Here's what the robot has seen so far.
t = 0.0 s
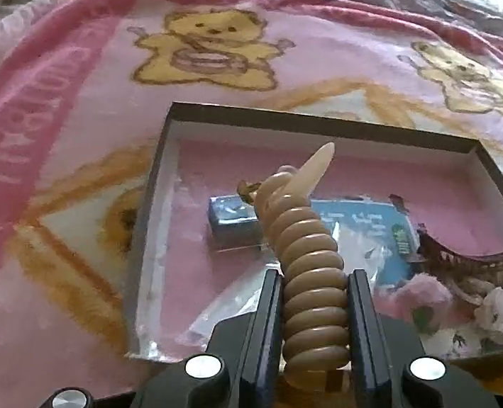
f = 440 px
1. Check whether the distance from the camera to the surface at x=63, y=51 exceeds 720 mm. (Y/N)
N
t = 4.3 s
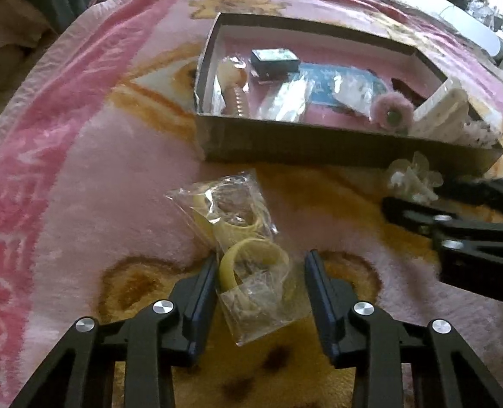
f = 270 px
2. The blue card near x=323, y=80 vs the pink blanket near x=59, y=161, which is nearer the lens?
The pink blanket
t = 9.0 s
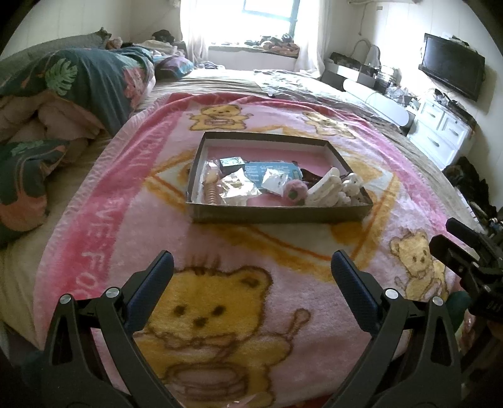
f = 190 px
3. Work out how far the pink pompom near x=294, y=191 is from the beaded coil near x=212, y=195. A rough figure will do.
About 127 mm
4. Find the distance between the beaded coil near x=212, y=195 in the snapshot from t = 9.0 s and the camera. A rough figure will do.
About 292 mm
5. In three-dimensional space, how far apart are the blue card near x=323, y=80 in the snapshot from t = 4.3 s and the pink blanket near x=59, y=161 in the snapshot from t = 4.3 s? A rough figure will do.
About 260 mm
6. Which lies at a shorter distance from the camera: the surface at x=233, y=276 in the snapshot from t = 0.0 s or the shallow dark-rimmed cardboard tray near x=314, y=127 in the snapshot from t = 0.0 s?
The surface at x=233, y=276 in the snapshot from t = 0.0 s
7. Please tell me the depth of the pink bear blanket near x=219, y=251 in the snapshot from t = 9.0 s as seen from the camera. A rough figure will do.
About 241 mm
